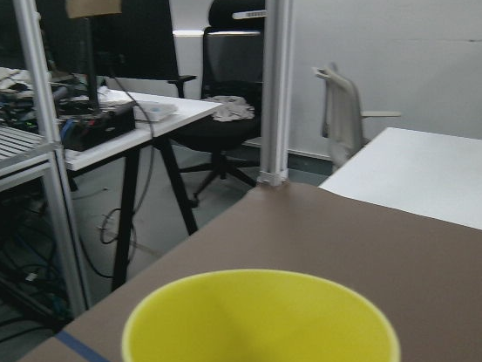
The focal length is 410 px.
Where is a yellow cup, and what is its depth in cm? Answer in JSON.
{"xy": [230, 331], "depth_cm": 15.4}
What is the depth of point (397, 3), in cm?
193.5
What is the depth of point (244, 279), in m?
0.156
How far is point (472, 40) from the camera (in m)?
1.789
